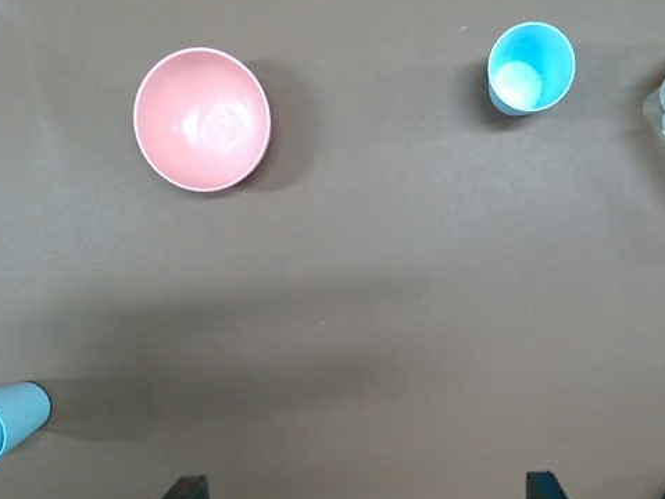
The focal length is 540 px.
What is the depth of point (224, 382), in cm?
60.2
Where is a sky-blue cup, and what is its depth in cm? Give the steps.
Location: (533, 56)
Endpoints: (531, 22), (531, 113)
Size in the image = 113 − 22 = 91 px
True size ≈ 9.0 cm
Depth = focal length × true size ÷ size in the image = 540 × 9.0 ÷ 91 = 53.4 cm
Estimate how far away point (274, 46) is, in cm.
55.2
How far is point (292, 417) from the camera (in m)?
0.605
